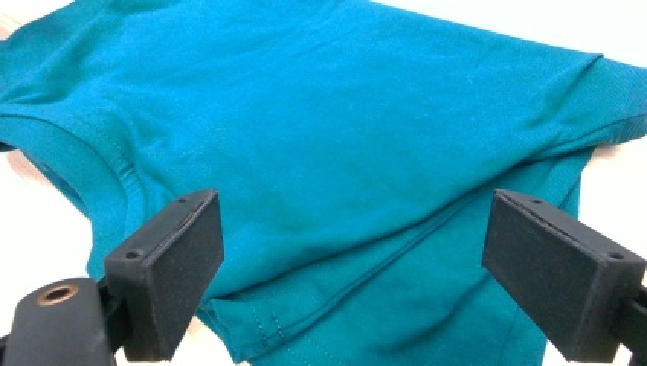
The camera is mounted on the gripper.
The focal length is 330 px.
How far is the teal cloth seen at (x=344, y=153) to pixel (x=283, y=278)?

6.7 centimetres

Pixel (x=179, y=49) further away than pixel (x=37, y=157)?

Yes

Tell me the distance between the camera and the teal cloth seen at (x=344, y=153).

16.4 centimetres

Identify the one closer to the camera: pixel (x=283, y=278) or pixel (x=131, y=134).

Pixel (x=283, y=278)

How long would a straight line from pixel (x=261, y=20) to pixel (x=37, y=157) be?

16.2 centimetres

